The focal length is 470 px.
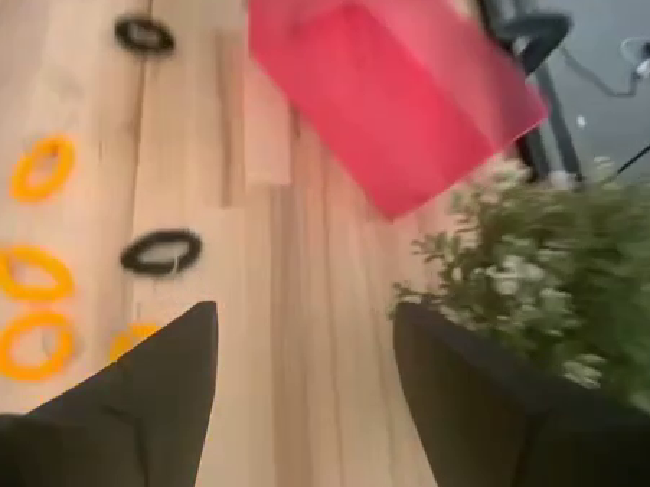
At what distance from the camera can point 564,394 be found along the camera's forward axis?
69 millimetres

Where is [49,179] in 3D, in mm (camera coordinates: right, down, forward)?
(-222, -52, 352)

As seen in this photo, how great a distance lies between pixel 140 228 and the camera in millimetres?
362

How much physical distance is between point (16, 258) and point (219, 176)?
17.4cm

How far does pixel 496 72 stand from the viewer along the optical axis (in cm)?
49.0

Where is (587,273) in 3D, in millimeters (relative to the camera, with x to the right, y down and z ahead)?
(123, 14, 239)

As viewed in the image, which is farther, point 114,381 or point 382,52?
point 382,52

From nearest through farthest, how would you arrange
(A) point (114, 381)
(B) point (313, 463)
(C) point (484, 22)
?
1. (A) point (114, 381)
2. (B) point (313, 463)
3. (C) point (484, 22)

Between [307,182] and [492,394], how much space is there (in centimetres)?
36.6

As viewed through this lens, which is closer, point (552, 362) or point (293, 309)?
point (552, 362)

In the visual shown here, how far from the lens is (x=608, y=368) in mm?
219

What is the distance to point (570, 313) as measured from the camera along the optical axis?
232 mm

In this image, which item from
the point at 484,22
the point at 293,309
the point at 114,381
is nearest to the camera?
the point at 114,381

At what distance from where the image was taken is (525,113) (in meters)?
0.484

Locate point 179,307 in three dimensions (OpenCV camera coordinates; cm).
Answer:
(-11.2, 4.9, 34.9)

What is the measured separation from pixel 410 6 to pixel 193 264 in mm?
375

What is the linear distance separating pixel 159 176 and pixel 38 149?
0.101 m

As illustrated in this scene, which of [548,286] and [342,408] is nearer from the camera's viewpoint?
[548,286]

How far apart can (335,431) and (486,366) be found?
0.302m

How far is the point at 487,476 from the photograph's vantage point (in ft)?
0.246

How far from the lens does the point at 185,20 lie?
0.457 m

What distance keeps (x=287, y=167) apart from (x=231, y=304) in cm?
14.0

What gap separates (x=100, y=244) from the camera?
1.138 ft
